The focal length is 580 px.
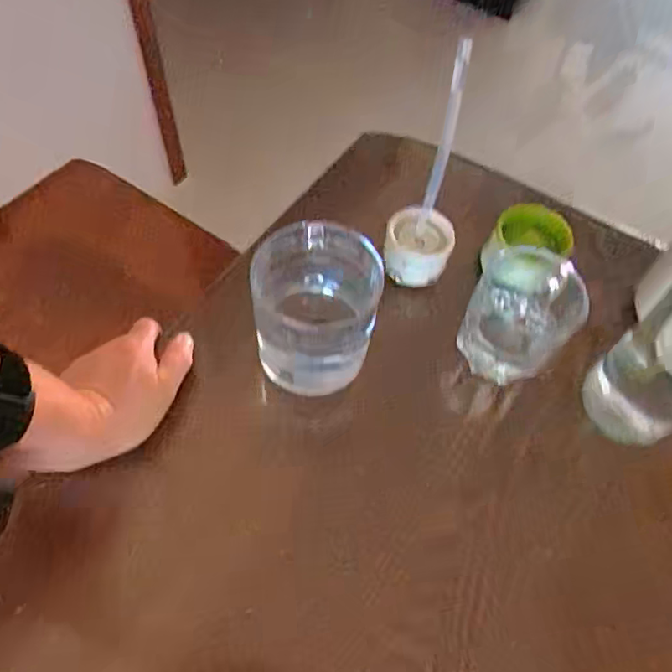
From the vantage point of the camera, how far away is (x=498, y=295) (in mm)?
473

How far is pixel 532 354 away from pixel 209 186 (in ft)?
2.230

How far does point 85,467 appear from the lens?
1.314 feet

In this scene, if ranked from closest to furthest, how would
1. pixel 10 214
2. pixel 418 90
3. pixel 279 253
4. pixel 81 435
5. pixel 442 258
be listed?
1. pixel 81 435
2. pixel 279 253
3. pixel 442 258
4. pixel 418 90
5. pixel 10 214

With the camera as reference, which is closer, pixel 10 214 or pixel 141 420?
pixel 141 420

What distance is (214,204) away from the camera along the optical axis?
100.5cm

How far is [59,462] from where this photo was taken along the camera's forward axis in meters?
0.382

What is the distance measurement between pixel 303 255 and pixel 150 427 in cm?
16.6

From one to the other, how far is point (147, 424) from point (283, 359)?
106 millimetres

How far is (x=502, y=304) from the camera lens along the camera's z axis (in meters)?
0.476

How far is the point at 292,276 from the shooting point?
0.450 m

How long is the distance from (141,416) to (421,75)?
57.2 cm

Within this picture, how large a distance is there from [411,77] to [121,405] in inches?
22.57

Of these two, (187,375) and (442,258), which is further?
(442,258)

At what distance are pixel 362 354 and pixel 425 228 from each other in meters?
0.143

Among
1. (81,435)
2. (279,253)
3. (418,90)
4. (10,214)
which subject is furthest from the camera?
(10,214)

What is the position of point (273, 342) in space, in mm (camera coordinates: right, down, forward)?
(-45, 5, 423)

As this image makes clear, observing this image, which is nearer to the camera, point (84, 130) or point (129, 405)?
point (129, 405)

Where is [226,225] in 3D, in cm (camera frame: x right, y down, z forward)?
(-19.8, -20.0, 105.6)

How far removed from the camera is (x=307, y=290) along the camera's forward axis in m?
0.459

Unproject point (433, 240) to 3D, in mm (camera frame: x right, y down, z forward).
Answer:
(86, -85, 513)

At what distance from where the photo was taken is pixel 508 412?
501 millimetres

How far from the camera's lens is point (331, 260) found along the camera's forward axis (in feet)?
1.441
